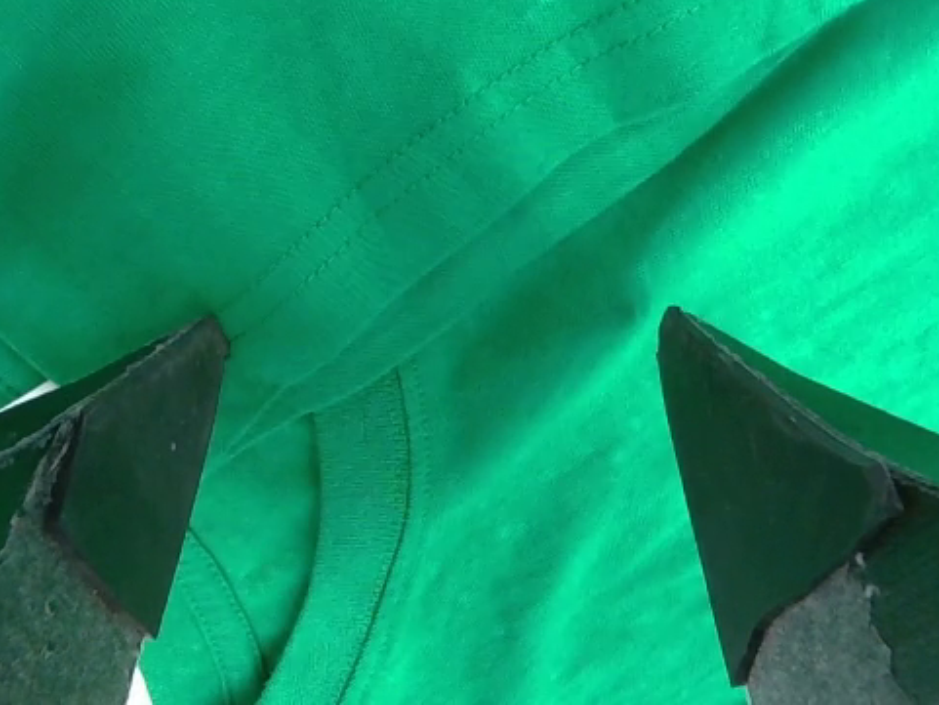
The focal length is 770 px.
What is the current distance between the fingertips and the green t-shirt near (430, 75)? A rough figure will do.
5 cm

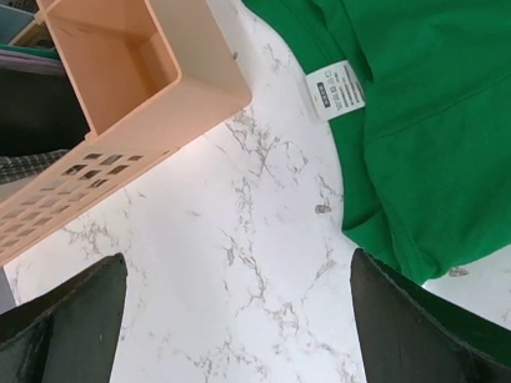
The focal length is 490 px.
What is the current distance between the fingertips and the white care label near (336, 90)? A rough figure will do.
18 cm

